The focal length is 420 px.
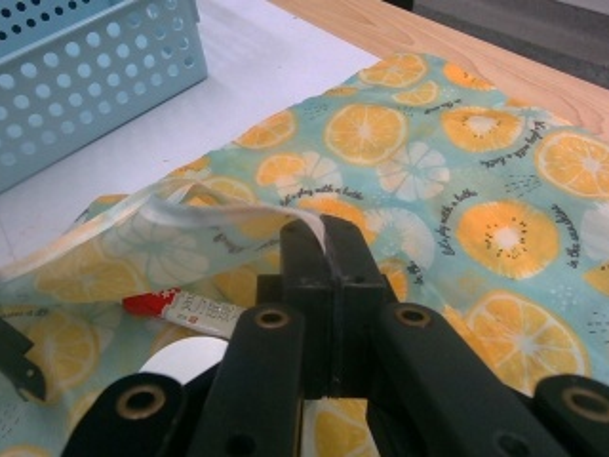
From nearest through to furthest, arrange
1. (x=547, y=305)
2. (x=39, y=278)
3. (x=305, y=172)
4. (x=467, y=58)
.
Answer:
(x=39, y=278)
(x=547, y=305)
(x=305, y=172)
(x=467, y=58)

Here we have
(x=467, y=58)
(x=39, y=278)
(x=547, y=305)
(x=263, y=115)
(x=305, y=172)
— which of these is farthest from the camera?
(x=467, y=58)

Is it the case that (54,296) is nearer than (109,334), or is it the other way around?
(54,296)

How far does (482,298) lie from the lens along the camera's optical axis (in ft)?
0.67

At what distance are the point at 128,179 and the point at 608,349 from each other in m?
0.28

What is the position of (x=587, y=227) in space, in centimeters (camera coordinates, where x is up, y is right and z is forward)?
(0.0, 14.2, 21.6)

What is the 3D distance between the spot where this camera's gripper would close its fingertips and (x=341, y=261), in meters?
0.03

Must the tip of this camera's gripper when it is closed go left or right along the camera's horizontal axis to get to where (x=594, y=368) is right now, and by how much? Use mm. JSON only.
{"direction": "right", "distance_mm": 122}

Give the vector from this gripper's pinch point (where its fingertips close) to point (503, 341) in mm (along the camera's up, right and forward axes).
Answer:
(-45, 87, 79)

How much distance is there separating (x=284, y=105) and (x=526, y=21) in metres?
1.54

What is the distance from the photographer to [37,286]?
0.18 metres

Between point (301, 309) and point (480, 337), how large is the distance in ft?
0.47

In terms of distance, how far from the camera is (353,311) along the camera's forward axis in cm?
8.0

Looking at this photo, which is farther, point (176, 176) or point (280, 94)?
point (280, 94)

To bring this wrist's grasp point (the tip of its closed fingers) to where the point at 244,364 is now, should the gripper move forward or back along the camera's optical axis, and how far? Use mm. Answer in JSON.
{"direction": "back", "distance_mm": 53}

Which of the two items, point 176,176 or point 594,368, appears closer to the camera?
point 594,368

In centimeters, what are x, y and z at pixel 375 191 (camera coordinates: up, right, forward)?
(2.2, 4.2, 25.2)

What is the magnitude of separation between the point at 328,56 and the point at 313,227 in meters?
0.27

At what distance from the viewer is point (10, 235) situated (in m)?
0.26

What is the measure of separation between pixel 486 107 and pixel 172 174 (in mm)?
212

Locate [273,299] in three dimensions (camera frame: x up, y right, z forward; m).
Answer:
(-0.016, -0.007, 0.092)

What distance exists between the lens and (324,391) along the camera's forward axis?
8.2cm

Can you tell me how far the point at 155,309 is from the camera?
19.7 centimetres

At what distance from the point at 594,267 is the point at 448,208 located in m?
0.07

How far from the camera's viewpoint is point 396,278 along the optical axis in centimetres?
21.4

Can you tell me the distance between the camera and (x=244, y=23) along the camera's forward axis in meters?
0.39

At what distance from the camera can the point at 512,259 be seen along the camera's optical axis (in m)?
0.21
